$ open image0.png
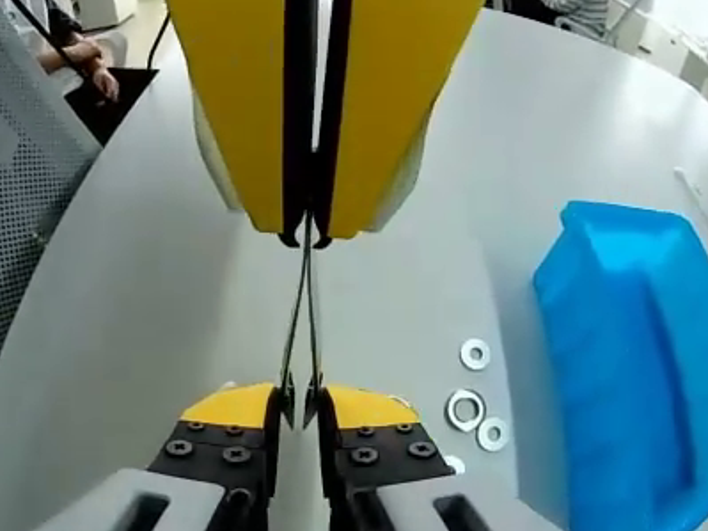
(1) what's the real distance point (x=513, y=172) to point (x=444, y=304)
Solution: 5.2 inches
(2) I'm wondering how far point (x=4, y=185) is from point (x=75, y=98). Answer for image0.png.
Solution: 24.6 inches
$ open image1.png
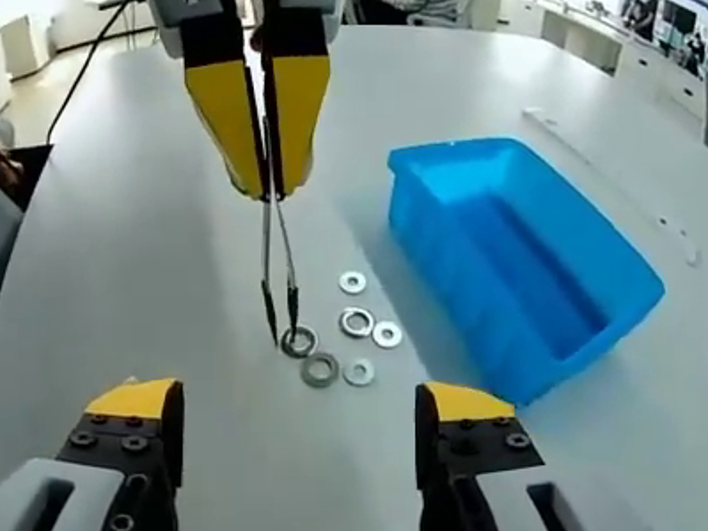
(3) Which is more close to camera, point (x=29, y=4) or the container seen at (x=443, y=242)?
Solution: the container seen at (x=443, y=242)
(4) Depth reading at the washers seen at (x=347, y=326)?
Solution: 7.9 inches
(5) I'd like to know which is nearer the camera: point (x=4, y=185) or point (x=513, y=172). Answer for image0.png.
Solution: point (x=4, y=185)
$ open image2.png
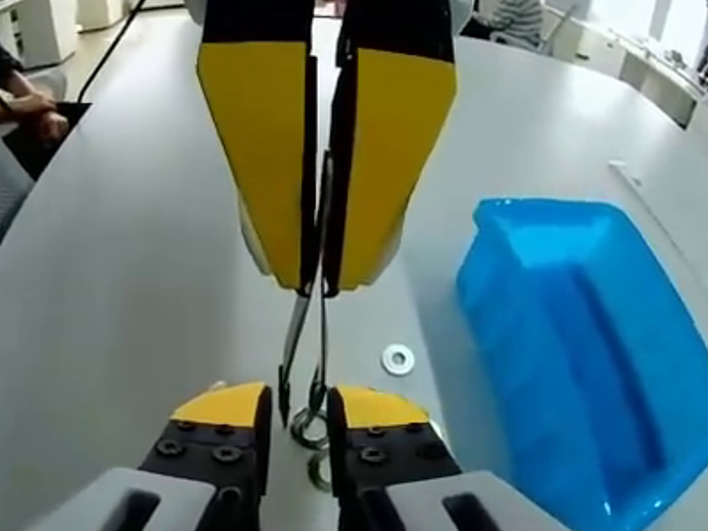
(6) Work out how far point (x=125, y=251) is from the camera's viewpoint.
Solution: 7.2 inches
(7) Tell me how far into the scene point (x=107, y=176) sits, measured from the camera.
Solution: 8.7 inches
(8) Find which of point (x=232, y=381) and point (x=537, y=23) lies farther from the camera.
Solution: point (x=537, y=23)
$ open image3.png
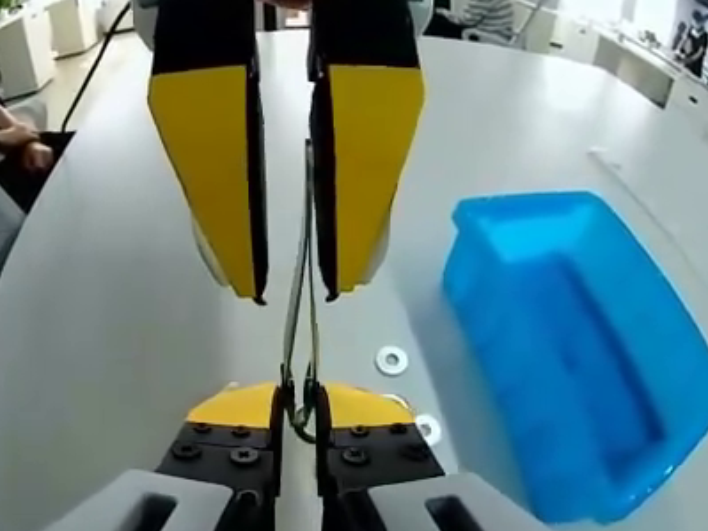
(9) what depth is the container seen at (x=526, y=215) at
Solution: 8.0 inches
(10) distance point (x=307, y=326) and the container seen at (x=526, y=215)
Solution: 5.4 inches
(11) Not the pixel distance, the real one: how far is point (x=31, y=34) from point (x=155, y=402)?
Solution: 134.5 inches
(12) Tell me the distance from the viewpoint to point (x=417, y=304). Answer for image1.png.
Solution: 8.6 inches
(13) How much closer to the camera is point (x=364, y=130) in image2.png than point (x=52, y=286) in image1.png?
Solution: 4.8 inches
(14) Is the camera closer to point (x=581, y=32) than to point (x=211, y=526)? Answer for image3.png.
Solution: no
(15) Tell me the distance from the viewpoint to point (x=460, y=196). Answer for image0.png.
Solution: 9.1 inches
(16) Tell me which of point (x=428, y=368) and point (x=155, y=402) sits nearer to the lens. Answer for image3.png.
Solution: point (x=155, y=402)
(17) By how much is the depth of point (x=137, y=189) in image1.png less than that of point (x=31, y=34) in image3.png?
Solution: 56.4 inches
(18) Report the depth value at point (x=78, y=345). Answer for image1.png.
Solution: 6.6 inches
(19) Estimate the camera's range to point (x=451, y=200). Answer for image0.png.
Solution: 9.0 inches
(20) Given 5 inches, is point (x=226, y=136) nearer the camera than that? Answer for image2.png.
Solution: yes
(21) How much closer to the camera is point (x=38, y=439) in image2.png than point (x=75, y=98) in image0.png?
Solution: 18.2 inches
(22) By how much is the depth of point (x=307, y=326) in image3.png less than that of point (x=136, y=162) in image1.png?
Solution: 3.8 inches
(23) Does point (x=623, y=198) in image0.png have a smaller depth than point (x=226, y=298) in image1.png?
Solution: no
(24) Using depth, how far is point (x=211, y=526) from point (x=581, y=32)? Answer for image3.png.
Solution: 136.0 inches
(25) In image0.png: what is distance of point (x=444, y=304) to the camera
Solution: 7.2 inches
